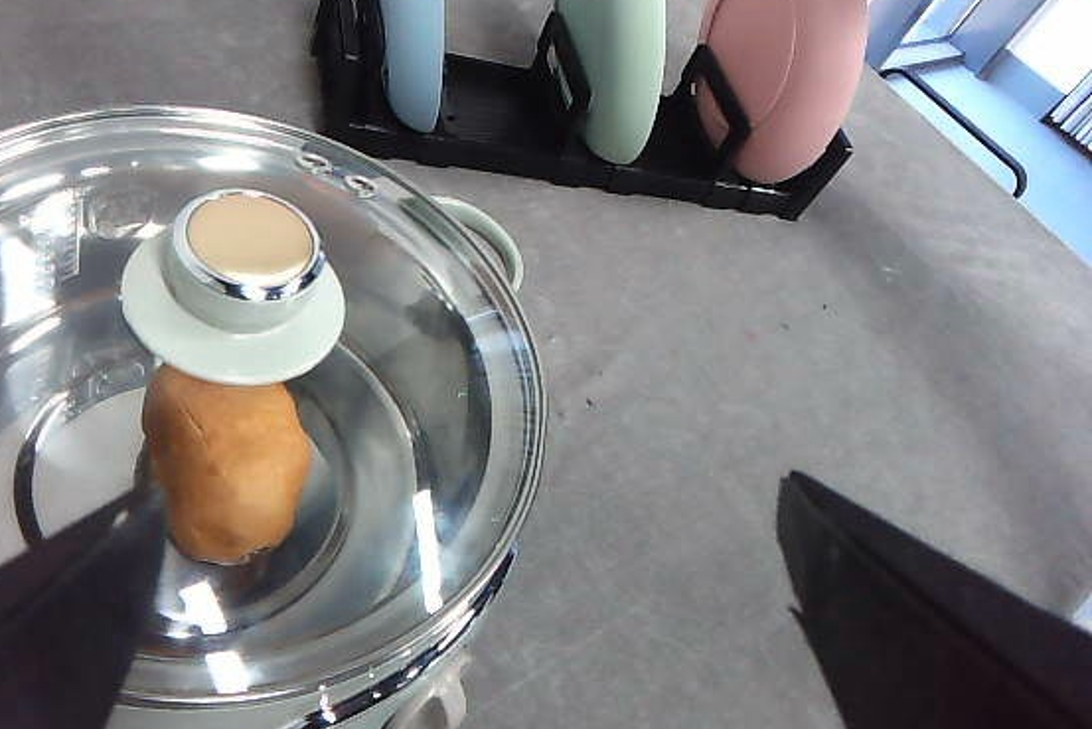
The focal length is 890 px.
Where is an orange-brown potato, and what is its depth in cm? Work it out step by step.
Pixel: (222, 475)
Edges: (148, 457), (304, 482)
Size in pixels = √((304 − 148)² + (482 − 457)²) = 158 px
True size ≈ 6.1 cm
Distance from the camera = focal length × true size ÷ size in pixels = 890 × 6.1 ÷ 158 = 34.4 cm
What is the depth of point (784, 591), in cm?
50.7
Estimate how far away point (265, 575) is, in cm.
38.2
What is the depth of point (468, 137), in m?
0.661
